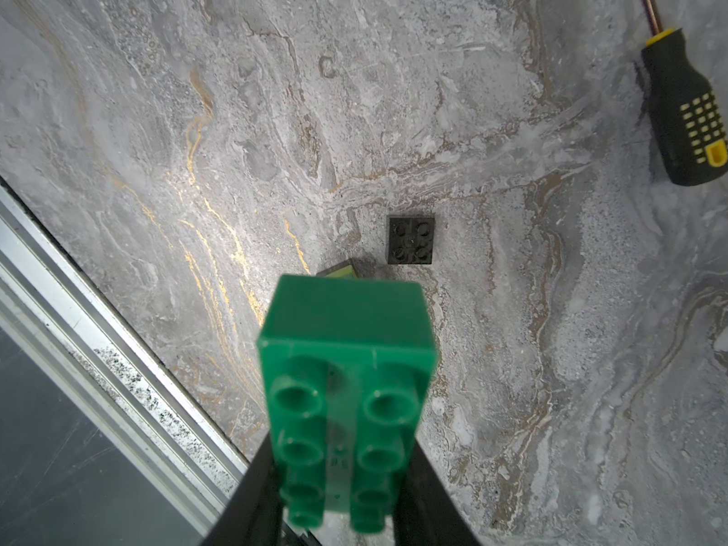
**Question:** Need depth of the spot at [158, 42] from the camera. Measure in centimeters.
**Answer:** Close to 19.6 centimetres.

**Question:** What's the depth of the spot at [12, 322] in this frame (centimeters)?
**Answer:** I'd estimate 23.6 centimetres.

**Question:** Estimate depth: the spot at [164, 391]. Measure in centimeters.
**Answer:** Approximately 26.3 centimetres.

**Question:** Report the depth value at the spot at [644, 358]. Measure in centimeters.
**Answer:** It's about 28.0 centimetres away.

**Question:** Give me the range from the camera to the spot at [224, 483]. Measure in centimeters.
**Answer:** 28.8 centimetres or so.

